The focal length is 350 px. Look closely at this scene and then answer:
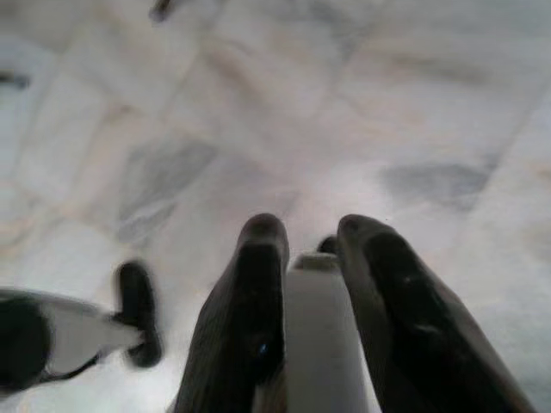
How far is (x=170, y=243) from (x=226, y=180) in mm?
164

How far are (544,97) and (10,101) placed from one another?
3.832ft

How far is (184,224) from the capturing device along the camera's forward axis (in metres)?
0.674

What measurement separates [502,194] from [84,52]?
3.178ft

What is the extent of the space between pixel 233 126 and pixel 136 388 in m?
0.537

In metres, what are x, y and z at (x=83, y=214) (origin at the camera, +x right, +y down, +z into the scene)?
(-0.402, 0.019, 0.720)

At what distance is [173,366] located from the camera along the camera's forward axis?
2.138 ft

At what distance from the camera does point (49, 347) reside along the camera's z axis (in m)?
0.368

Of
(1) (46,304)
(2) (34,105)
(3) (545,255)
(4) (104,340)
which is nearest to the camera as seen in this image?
(1) (46,304)

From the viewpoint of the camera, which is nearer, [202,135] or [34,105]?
[202,135]

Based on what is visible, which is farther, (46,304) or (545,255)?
(545,255)

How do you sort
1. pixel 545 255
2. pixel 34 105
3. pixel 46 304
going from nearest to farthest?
1. pixel 46 304
2. pixel 545 255
3. pixel 34 105

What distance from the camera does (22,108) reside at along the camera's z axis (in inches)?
33.31

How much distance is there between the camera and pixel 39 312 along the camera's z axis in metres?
0.365

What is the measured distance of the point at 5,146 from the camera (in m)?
0.825

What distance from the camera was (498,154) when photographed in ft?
2.004

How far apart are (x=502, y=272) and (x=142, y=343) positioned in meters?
0.643

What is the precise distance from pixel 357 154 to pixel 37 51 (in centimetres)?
84.0

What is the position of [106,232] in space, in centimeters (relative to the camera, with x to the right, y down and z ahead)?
(-34.6, 5.5, 70.2)

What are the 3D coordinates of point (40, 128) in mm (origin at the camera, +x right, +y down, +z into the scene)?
(-566, -185, 823)

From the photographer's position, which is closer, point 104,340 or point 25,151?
point 104,340

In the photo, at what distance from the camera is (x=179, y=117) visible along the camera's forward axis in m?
0.713

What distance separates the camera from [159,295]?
2.194ft
